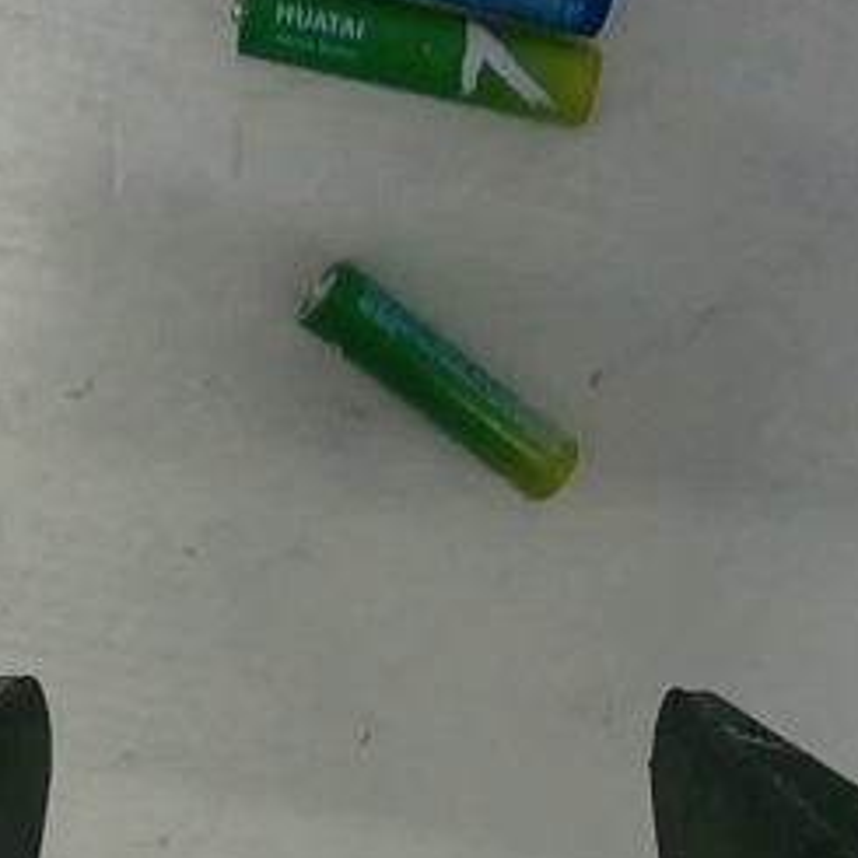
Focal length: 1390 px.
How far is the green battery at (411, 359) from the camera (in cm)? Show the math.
Actual span ≈ 4.3 cm
Edges: (316, 286), (566, 477)
Span in pixels = √((566 − 316)² + (477 − 286)²) = 315 px
Depth = focal length × actual span ÷ span in pixels = 1390 × 4.3 ÷ 315 = 19.0 cm
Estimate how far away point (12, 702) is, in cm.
13.5
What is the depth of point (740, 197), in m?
0.181
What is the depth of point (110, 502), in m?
0.199
